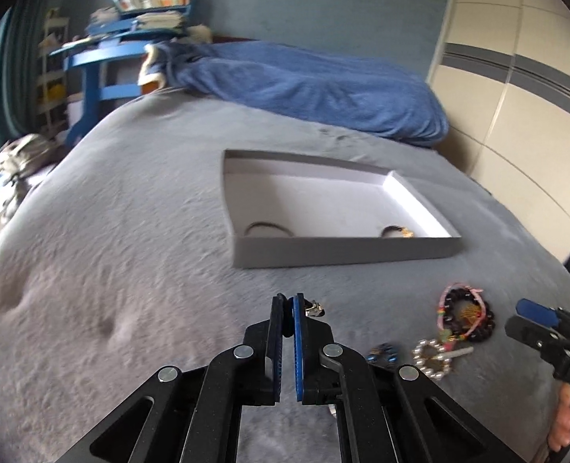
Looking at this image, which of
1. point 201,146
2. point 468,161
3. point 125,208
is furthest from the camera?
point 468,161

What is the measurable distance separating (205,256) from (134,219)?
9.5 centimetres

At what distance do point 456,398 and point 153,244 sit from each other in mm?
296

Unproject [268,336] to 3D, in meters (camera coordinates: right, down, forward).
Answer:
(-0.006, 0.038, 0.083)

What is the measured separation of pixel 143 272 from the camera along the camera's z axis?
176mm

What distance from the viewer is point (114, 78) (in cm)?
122.7

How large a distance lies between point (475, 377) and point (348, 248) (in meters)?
0.179

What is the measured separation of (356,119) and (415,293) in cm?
89.3

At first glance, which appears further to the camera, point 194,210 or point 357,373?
point 194,210

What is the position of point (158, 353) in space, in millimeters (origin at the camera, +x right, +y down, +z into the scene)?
(-82, 77, 128)

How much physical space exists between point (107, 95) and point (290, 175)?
176.5cm

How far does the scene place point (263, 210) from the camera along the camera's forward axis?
280 mm

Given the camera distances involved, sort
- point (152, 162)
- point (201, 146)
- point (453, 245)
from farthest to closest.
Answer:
point (201, 146) > point (152, 162) > point (453, 245)

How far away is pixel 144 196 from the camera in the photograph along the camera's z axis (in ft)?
0.832

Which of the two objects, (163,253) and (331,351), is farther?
(163,253)

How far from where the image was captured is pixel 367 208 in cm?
33.6

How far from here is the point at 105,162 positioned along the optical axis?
290 mm

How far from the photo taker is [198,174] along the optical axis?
0.321 m

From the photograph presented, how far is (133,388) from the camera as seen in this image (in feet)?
0.338

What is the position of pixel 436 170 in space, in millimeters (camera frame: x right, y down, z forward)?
(532, -223, 727)

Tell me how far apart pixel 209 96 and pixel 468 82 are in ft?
5.852

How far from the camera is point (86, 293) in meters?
0.141

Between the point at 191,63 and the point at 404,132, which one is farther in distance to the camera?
the point at 404,132
